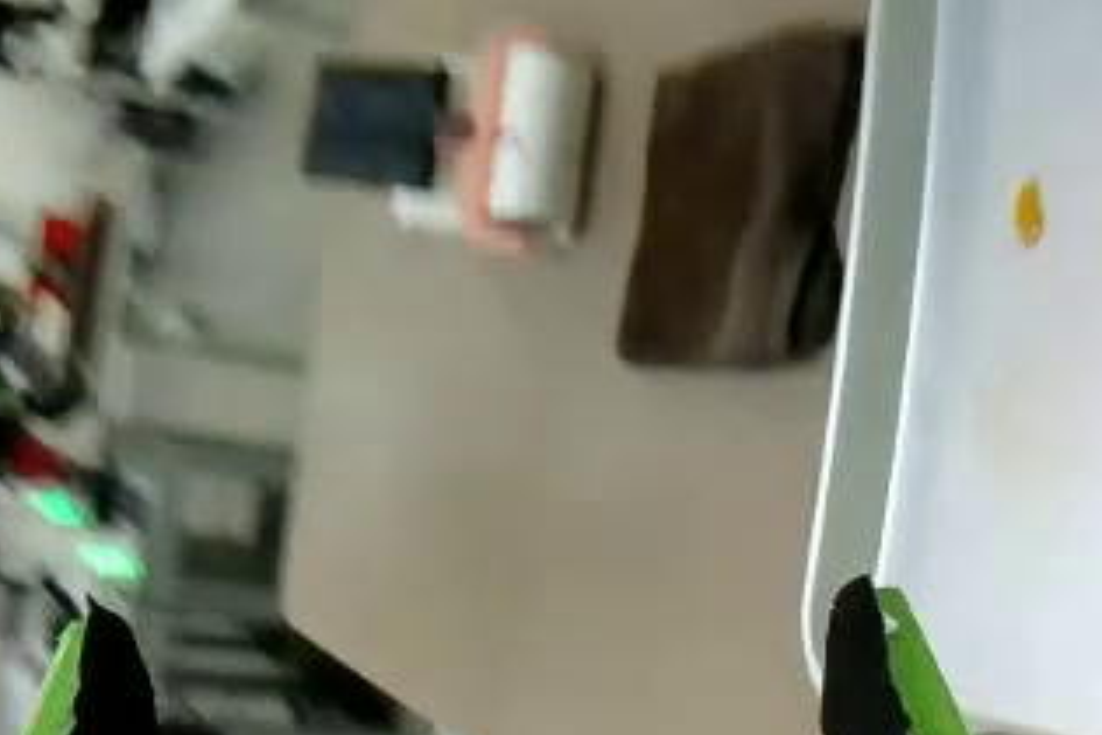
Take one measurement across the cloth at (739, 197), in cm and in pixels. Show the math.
True size ≈ 16.4 cm
Endpoints: (723, 367), (755, 40)
Apparent size = √((755 − 723)² + (367 − 40)²) = 329 px
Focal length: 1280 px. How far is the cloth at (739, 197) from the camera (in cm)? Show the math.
Depth = focal length × true size ÷ apparent size = 1280 × 16.4 ÷ 329 = 63.8 cm
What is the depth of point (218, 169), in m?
5.068
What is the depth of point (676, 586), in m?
0.627
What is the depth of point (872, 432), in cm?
49.9
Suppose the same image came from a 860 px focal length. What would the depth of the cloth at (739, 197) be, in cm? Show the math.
Depth = focal length × true size ÷ apparent size = 860 × 16.4 ÷ 329 = 42.9 cm
